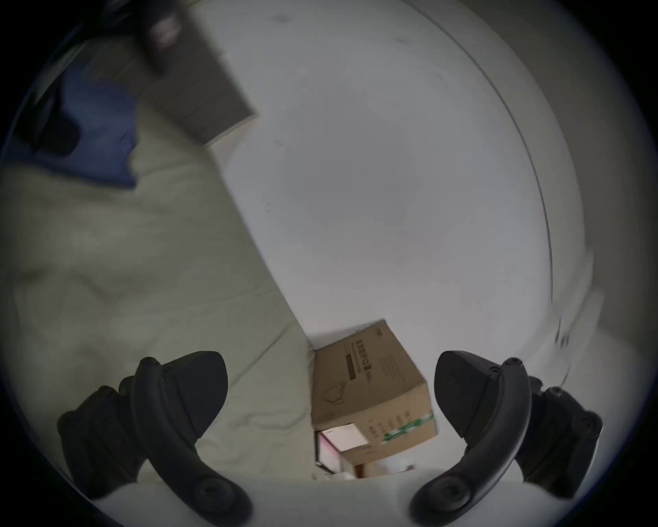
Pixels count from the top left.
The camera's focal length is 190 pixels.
The range from the camera to the surface at (x=252, y=153) is 0.99 m.
From where the picture was taken, the surface at (x=318, y=273) is about 1.12 m away.
In this photo, of the surface at (x=218, y=316) and the surface at (x=294, y=283), the more distant one is the surface at (x=294, y=283).
The camera is separated from the surface at (x=235, y=331) by 0.52 m.
The surface at (x=394, y=278) sits 1.13 m from the camera.
The surface at (x=394, y=278) lies at a distance from the surface at (x=252, y=153) of about 1.15 m.
From where the picture was taken, the surface at (x=394, y=228) is about 1.10 m away.
The straight-line distance between the surface at (x=394, y=228) and the surface at (x=294, y=283) is 0.68 m.
